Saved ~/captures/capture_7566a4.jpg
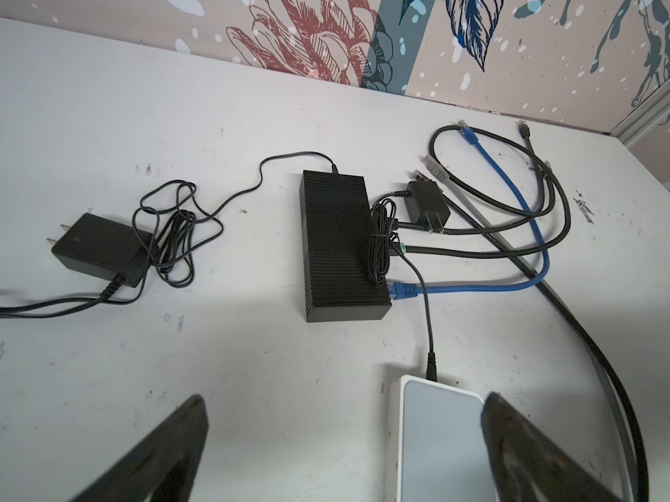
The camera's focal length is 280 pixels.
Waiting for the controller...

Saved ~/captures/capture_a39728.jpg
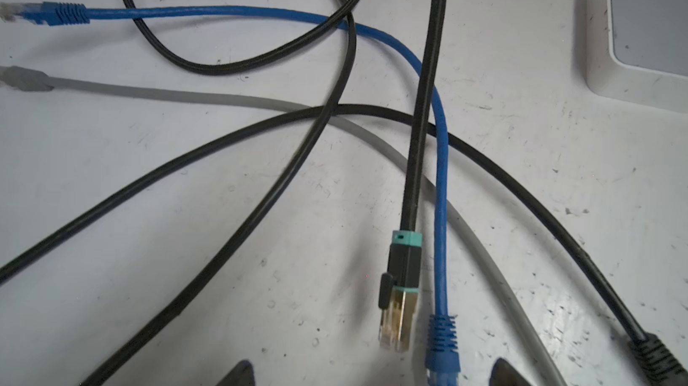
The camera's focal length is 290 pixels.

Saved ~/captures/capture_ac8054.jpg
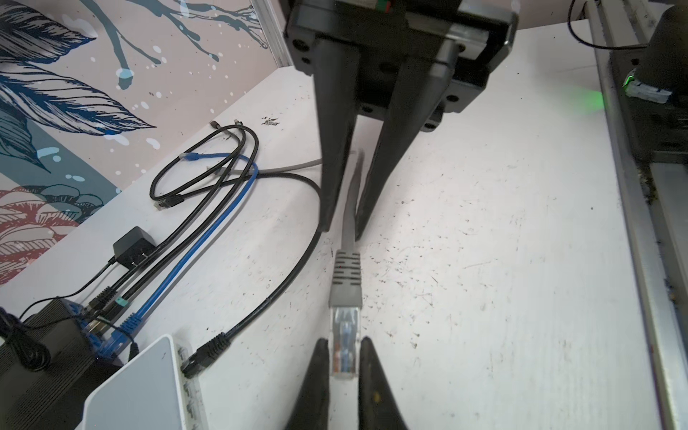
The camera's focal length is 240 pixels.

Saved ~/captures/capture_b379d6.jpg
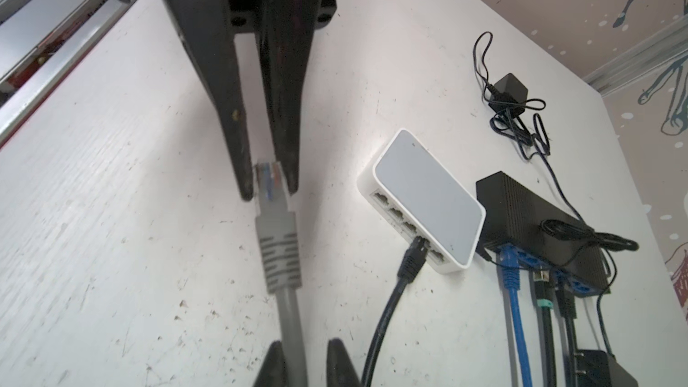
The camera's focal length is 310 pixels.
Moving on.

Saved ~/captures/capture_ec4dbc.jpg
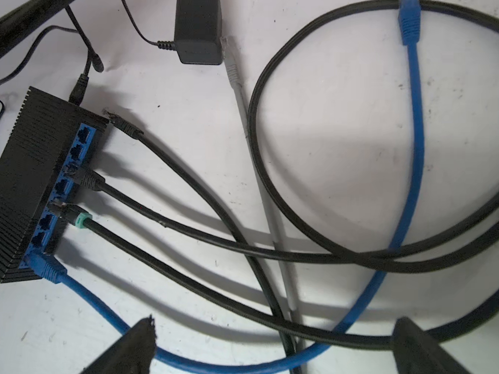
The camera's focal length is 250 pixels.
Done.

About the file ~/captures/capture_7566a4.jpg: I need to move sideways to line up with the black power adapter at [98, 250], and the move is 16.6cm to the left.
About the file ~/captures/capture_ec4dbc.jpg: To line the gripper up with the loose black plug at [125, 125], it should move 12.7cm to the left and 3.6cm up.
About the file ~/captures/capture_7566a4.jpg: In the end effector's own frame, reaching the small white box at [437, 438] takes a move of 6.6cm to the right, 10.6cm down and 5.3cm forward.
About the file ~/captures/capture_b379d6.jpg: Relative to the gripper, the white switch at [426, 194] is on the right.
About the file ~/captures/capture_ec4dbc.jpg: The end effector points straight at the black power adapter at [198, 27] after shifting 5.9cm to the left and 10.5cm up.
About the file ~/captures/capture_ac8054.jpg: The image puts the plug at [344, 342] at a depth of 8.6cm.
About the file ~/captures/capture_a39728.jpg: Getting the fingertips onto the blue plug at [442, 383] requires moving 3.2cm to the right, 2.9cm down and 1.5cm forward.
